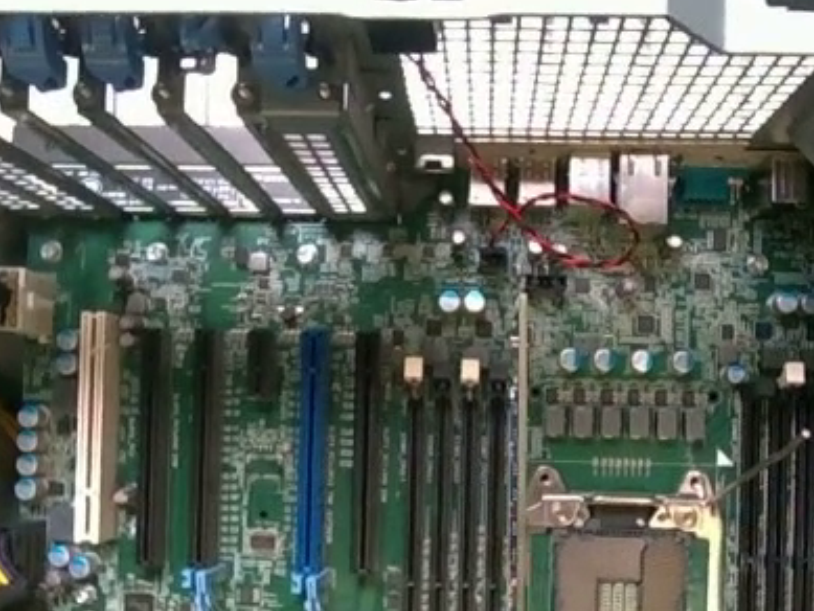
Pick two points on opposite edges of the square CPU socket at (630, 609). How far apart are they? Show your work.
True span ≈ 4.8 cm
Edges: (555, 609), (683, 609)
Apparent span = 683 - 555 = 128 px
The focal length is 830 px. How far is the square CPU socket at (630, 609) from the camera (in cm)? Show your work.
Depth = focal length * true span / apparent span = 830 * 4.8 / 128 = 31.1 cm
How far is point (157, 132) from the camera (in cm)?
22.6
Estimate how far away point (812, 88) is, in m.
0.229
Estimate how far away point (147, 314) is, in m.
0.318
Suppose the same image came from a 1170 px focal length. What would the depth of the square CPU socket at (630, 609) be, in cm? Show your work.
Depth = focal length * true span / apparent span = 1170 * 4.8 / 128 = 43.9 cm
